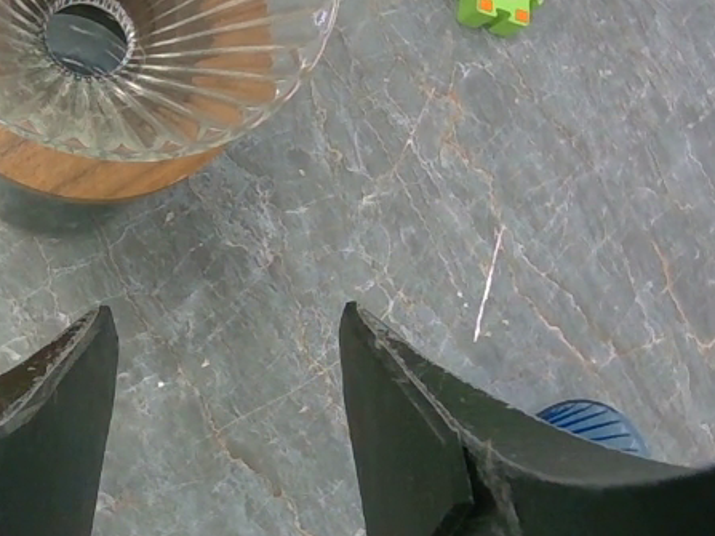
| range to the surface at (x=224, y=373) (cm) | 33 |
| the surface at (x=695, y=276) camera range (cm) | 49 |
| camera distance difference the surface at (x=87, y=255) vs the surface at (x=424, y=496) (cm) | 21 |
| the surface at (x=483, y=224) camera distance (cm) | 41 |
| the surface at (x=339, y=173) depth (cm) | 37 |
